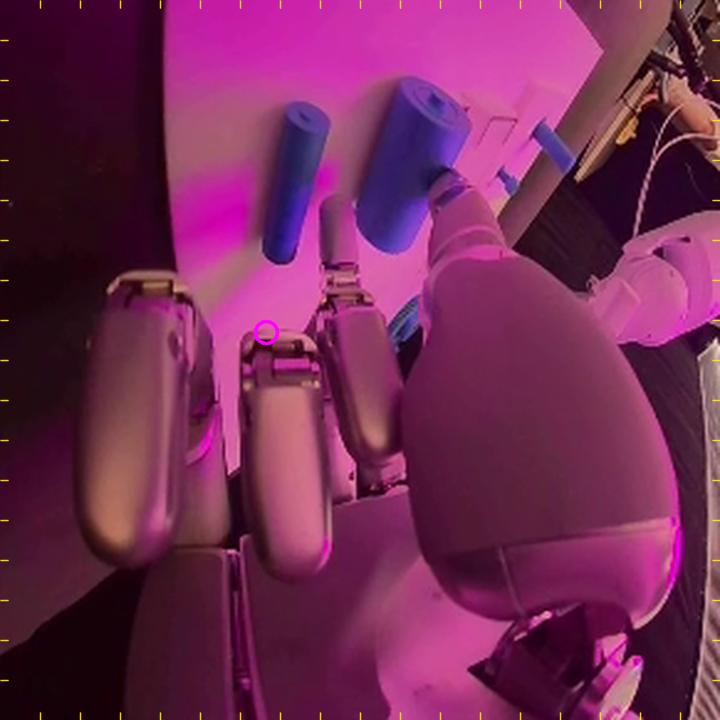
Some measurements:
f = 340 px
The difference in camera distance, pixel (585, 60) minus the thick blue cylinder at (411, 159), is 8.5 centimetres.
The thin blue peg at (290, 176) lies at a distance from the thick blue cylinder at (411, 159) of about 5.0 centimetres.
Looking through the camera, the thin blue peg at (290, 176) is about 9.6 centimetres away.
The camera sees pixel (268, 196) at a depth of 11.5 centimetres.
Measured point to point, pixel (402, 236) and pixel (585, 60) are 25.5 centimetres apart.
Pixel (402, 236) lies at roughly 14.7 centimetres from the camera.
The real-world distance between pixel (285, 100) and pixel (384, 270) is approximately 16.4 centimetres.
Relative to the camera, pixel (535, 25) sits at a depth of 12.9 centimetres.
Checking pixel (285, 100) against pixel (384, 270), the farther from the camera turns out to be pixel (384, 270).
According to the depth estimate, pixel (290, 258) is 12.4 centimetres from the camera.
